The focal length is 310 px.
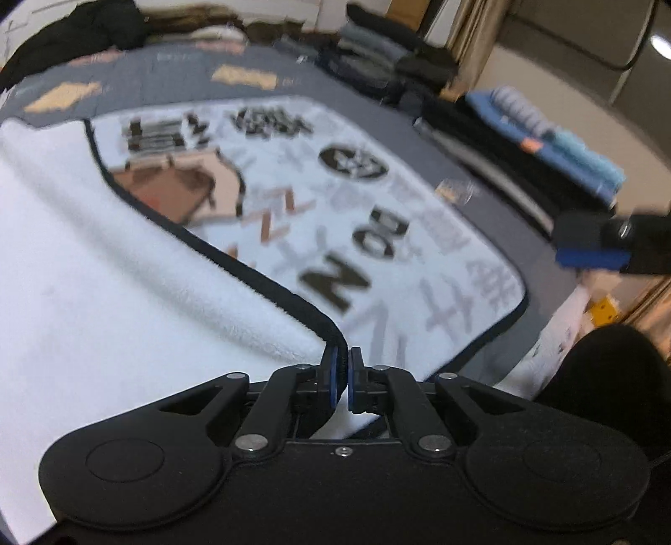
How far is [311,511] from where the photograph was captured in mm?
42

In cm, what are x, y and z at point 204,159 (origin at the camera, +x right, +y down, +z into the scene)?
(-17.9, -14.9, 35.6)

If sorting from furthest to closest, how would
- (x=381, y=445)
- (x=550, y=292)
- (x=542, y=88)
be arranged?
(x=542, y=88) > (x=550, y=292) > (x=381, y=445)

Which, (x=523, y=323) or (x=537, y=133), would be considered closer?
(x=523, y=323)

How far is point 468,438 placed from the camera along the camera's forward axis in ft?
0.224

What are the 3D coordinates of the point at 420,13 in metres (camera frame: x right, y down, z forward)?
(0.496, -1.690, 1.445)

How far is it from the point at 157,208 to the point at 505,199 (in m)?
0.621

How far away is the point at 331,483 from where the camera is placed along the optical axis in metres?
0.050

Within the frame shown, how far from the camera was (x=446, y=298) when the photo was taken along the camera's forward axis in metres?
0.310

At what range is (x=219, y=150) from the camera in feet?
1.263

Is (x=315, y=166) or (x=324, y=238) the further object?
(x=315, y=166)

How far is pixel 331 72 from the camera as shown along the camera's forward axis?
0.954 metres

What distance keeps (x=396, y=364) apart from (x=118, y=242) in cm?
26.0

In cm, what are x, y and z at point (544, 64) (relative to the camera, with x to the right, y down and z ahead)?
(108.6, -114.1, 113.8)

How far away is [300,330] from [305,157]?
0.309 meters

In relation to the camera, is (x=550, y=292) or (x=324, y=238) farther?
(x=550, y=292)

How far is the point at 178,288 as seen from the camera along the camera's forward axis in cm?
21.7

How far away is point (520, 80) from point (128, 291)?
1.907m

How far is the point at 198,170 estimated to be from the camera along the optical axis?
0.332 meters

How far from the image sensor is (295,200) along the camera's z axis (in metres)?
0.342

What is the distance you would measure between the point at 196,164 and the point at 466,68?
5.751 ft

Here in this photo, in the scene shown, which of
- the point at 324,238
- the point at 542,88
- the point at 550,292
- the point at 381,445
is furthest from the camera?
the point at 542,88

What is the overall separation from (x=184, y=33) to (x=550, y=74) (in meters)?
1.811
